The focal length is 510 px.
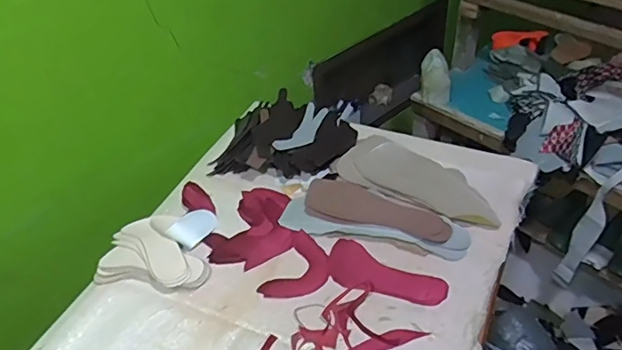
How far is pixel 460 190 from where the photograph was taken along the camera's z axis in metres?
0.933

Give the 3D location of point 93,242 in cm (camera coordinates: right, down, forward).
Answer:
(-56.2, 17.4, 132.6)

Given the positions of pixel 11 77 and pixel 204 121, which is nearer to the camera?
pixel 11 77

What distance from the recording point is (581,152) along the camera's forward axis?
43.51 inches

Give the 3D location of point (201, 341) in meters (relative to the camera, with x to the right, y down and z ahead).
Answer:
(-0.162, 0.246, 0.756)

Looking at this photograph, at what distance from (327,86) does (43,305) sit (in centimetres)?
110.5

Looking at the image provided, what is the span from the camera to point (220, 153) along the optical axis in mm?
1055

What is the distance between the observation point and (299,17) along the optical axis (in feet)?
5.009

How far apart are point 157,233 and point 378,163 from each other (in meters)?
0.427

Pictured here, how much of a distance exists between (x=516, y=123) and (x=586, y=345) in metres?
0.752

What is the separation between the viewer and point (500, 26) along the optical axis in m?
1.417

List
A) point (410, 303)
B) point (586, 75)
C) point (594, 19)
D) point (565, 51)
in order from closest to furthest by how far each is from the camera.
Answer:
point (410, 303), point (594, 19), point (586, 75), point (565, 51)

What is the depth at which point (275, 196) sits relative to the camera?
0.948 metres

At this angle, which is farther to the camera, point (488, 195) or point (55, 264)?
point (55, 264)

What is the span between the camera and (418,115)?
4.638ft

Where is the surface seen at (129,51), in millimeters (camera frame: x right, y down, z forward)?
(-406, -277, 1145)

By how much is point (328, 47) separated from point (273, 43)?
0.628 ft

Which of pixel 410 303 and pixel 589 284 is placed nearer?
pixel 410 303

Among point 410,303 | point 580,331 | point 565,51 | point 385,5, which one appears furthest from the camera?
point 385,5

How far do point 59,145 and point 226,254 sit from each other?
1.957 feet

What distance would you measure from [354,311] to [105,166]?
802 millimetres

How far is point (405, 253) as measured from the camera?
83.3 cm

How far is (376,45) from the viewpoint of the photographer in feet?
6.151
